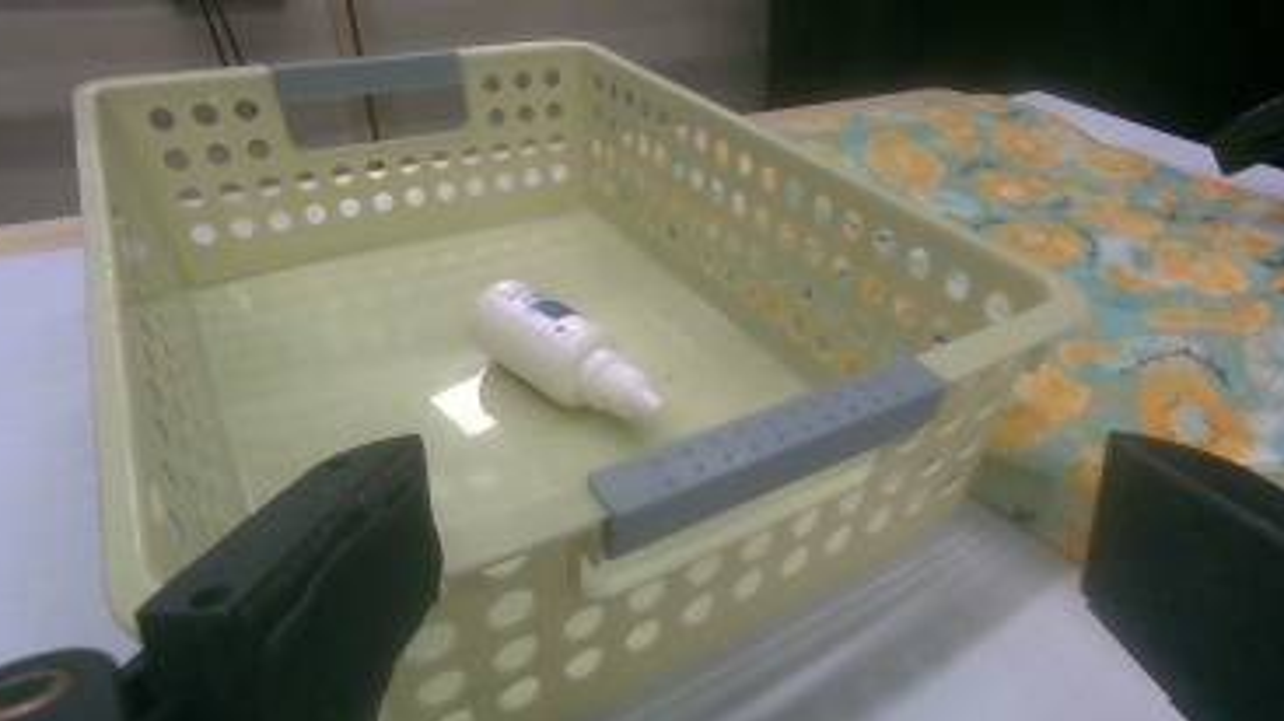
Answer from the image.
**Give me the width of the small white bottle, please. Reply in plain English.**
I'd say 0.031 m.

**How far away from the viewer does the pale yellow perforated basket sit? Reply in plain English.**
Estimated at 0.272 m.

**please estimate depth for the small white bottle
Reply in plain English.**
Around 0.258 m.

